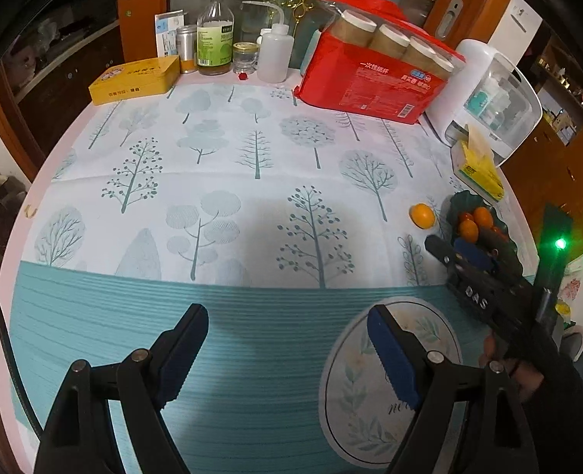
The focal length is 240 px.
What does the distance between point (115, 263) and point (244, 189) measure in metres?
0.168

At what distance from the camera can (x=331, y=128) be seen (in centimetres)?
36.0

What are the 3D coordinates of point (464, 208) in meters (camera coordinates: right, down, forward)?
(0.301, -0.053, 0.331)

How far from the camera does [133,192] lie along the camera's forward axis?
0.774 feet

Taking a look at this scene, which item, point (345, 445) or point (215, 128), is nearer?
point (345, 445)

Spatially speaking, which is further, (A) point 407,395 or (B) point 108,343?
(B) point 108,343

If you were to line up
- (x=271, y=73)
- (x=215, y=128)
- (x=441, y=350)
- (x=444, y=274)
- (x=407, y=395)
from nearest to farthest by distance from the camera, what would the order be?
(x=407, y=395) → (x=441, y=350) → (x=444, y=274) → (x=215, y=128) → (x=271, y=73)

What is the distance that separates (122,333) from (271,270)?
0.537 feet

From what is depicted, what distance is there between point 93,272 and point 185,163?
0.172 metres

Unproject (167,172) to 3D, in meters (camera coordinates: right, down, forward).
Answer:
(-0.153, -0.082, 0.258)

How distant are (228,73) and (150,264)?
1.398 feet

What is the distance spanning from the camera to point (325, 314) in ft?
0.724

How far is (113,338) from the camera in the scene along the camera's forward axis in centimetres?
16.2

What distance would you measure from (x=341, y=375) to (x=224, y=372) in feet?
0.356

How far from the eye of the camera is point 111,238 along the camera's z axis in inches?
8.10

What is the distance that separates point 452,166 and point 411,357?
1.637ft

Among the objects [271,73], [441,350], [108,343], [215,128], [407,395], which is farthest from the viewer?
[271,73]

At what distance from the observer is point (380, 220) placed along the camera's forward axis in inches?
11.39

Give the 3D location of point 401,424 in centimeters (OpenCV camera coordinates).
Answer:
(12.2, 20.1, 17.5)

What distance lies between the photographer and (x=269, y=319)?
8.17 inches

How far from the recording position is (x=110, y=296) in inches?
7.09

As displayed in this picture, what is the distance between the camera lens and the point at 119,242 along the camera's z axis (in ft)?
0.676
